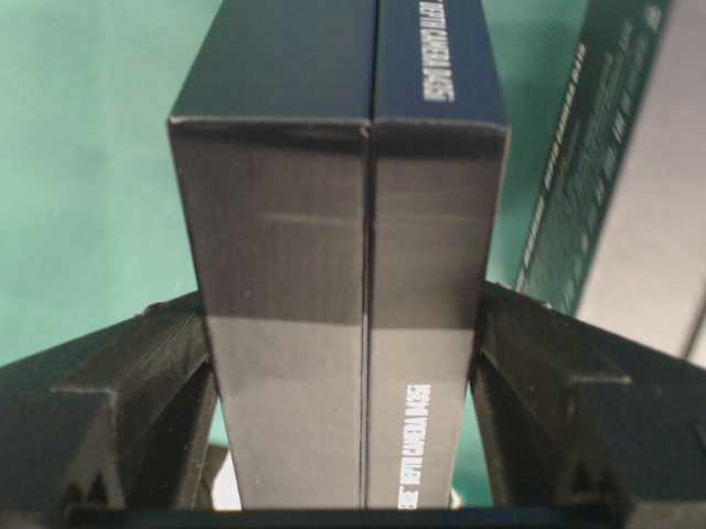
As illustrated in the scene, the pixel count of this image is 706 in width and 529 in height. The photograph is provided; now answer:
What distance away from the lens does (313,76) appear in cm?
11.3

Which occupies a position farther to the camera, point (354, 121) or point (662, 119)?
point (662, 119)

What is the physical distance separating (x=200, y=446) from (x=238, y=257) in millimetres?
41

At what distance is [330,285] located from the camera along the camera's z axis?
0.123 metres

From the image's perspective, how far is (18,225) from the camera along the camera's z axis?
12.04 inches

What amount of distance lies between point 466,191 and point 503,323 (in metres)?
0.027

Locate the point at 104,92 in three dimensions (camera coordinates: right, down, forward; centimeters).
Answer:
(-9.3, -6.9, 27.3)

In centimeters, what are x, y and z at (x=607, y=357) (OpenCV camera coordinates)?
(3.7, 1.2, 10.3)

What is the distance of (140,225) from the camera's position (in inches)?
11.78

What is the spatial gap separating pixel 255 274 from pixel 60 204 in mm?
207

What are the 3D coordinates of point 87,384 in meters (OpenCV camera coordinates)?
(-0.035, 0.015, 0.096)

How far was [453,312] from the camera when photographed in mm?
127

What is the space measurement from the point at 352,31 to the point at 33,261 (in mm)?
237

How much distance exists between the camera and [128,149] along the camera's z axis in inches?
11.15

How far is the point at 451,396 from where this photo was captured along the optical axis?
5.41 inches

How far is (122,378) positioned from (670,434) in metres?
0.070

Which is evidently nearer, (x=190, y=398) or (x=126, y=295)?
(x=190, y=398)

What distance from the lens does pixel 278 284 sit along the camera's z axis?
12.3 cm

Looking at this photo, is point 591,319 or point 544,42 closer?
point 591,319

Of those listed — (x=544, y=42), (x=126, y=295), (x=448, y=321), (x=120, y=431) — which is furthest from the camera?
(x=126, y=295)

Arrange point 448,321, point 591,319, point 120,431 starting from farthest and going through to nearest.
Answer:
point 591,319
point 448,321
point 120,431

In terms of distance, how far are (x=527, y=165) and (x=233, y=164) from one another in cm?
18.2

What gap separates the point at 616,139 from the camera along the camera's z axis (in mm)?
182
